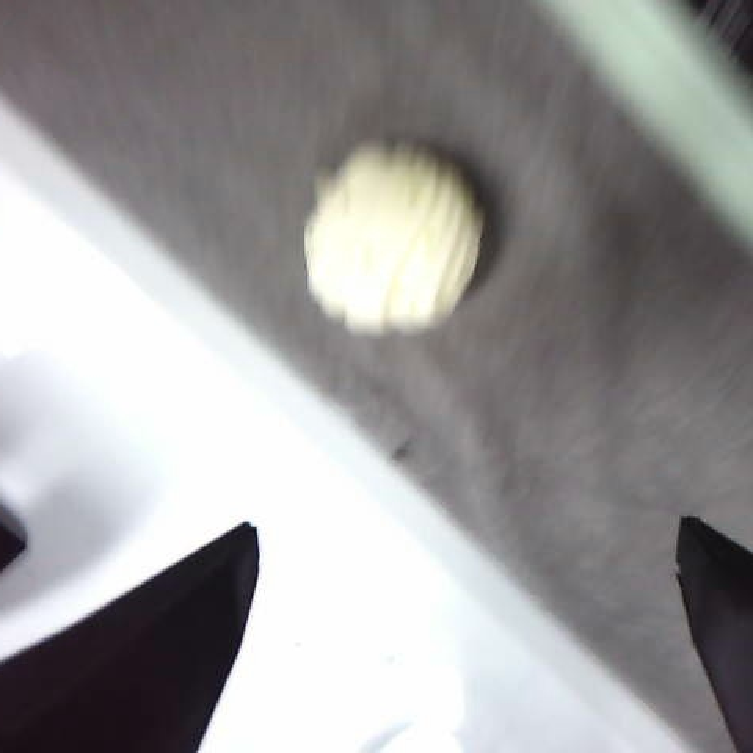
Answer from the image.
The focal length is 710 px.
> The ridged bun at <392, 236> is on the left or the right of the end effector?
left
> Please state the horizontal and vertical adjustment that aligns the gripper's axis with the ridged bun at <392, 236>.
2.3 cm to the left and 3.5 cm up
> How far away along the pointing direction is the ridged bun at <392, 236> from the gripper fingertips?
around 10.6 cm
